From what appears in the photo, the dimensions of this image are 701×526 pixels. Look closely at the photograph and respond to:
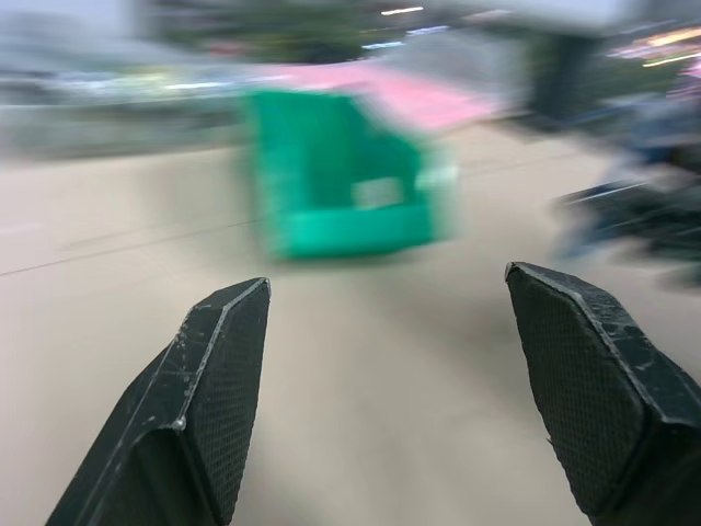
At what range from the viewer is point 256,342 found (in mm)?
87

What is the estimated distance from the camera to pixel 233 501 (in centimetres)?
7.0

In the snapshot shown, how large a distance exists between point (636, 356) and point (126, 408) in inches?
2.92

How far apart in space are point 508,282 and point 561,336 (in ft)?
0.09

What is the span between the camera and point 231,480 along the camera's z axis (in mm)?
70

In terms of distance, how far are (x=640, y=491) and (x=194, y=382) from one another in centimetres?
6.5

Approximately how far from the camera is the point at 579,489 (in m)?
0.07

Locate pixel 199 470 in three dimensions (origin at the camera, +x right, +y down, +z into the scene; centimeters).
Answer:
(-2.1, 2.9, 6.0)

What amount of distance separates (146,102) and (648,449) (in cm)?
39.2

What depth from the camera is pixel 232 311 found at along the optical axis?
0.08 m

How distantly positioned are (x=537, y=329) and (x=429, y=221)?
0.21 m

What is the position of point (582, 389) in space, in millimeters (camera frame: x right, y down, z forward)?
(38, 20, 69)

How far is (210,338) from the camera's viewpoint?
6.9 cm

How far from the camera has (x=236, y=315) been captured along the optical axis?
7.8 centimetres

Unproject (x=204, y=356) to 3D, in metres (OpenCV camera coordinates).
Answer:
(-0.022, 0.014, 0.065)

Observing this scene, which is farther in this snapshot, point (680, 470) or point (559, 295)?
point (559, 295)

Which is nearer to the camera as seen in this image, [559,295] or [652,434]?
[652,434]

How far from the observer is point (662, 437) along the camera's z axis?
0.06 metres

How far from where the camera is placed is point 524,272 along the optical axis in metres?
0.09

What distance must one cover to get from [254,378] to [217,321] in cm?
1.7
